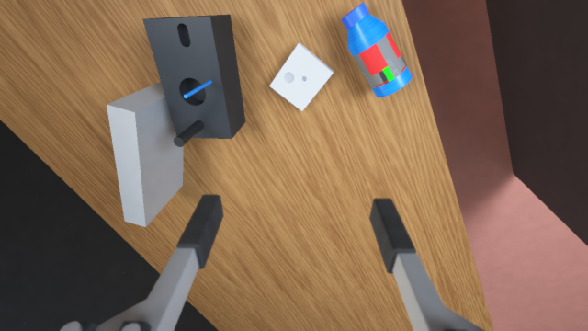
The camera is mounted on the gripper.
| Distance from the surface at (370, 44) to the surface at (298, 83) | 0.111 m |
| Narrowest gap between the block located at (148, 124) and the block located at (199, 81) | 0.009 m |
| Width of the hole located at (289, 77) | 0.015 m |
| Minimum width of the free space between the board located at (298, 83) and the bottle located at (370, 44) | 0.034 m |
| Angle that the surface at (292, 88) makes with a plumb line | 90 deg |
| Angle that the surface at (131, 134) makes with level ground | 1 deg |
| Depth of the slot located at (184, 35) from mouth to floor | 0.012 m |
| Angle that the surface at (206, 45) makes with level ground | 0 deg |
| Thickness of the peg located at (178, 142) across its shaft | 0.014 m |
